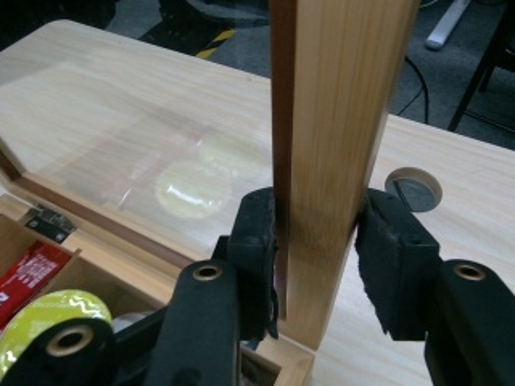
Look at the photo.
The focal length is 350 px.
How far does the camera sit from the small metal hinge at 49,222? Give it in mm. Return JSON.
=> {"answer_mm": 220}
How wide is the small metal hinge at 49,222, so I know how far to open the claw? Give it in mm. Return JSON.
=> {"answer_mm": 16}
